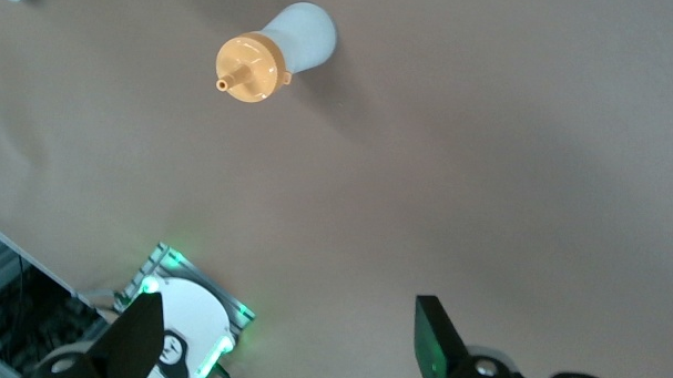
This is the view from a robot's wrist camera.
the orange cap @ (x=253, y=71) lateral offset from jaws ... 1.6 inches left
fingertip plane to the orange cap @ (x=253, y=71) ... 7.2 inches
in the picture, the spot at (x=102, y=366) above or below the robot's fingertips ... below
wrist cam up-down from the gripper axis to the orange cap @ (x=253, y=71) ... 3.9 inches up
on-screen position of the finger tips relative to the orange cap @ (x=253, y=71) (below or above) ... below
